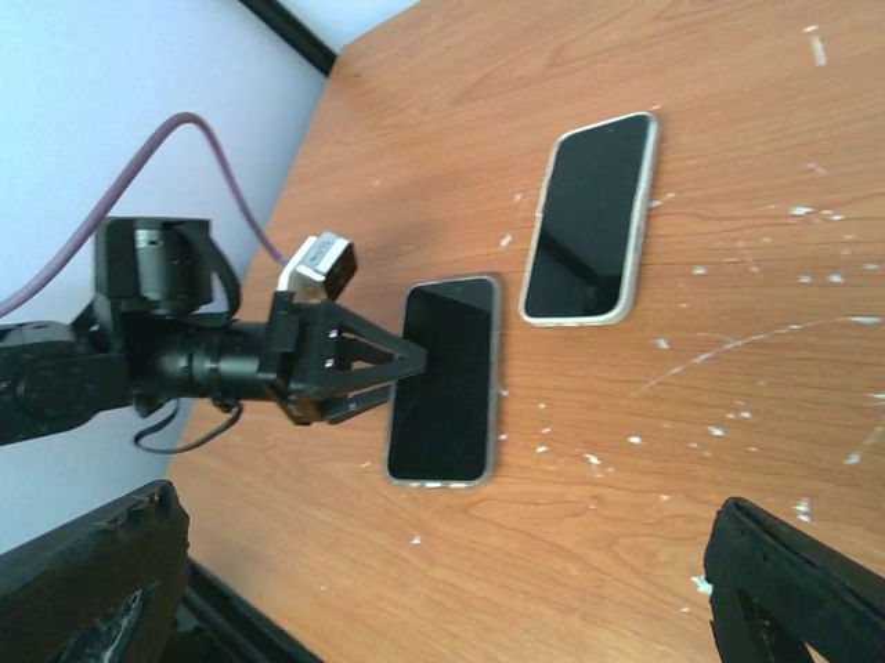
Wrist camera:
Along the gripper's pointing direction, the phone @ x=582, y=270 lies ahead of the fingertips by 249 mm.
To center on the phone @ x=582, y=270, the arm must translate right.
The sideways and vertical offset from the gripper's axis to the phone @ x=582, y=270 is 83 mm to the right and 51 mm down.
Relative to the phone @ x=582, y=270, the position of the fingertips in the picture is lower.
